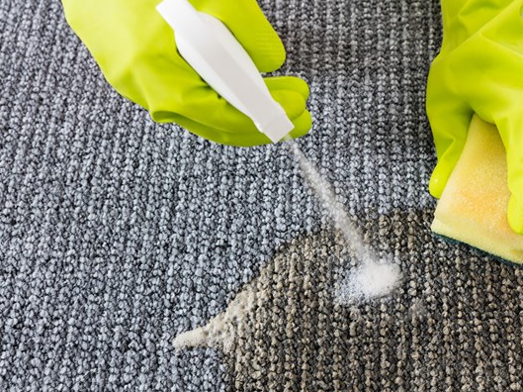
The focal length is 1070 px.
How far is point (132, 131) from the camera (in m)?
0.728
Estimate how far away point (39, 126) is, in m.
0.734
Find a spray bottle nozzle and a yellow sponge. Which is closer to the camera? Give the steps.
Spray bottle nozzle: pixel (224, 64), depth ≈ 56.4 cm
Yellow sponge: pixel (481, 198), depth ≈ 65.4 cm
Depths: 56.4 < 65.4
Answer: spray bottle nozzle
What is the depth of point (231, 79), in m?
0.568
